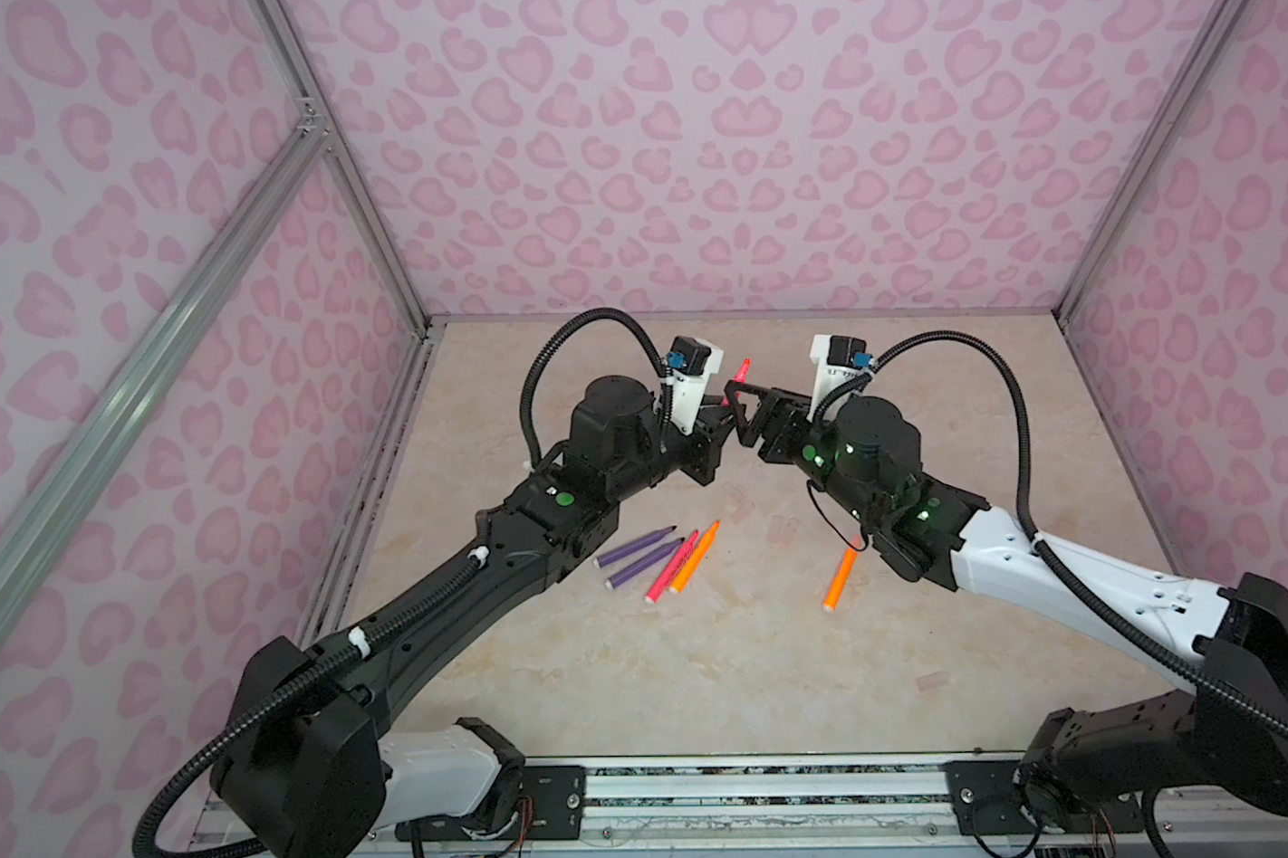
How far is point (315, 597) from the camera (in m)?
0.954
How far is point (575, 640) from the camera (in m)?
0.872
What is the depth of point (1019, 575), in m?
0.527
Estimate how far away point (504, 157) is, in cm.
102.5
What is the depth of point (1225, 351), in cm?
91.1
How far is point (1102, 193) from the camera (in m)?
1.075
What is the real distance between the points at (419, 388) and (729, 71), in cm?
71.8
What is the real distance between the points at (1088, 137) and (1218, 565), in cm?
63.1
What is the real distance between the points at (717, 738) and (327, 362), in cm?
75.7
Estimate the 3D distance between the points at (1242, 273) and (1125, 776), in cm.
65.6
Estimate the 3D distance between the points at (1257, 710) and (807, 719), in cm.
50.1
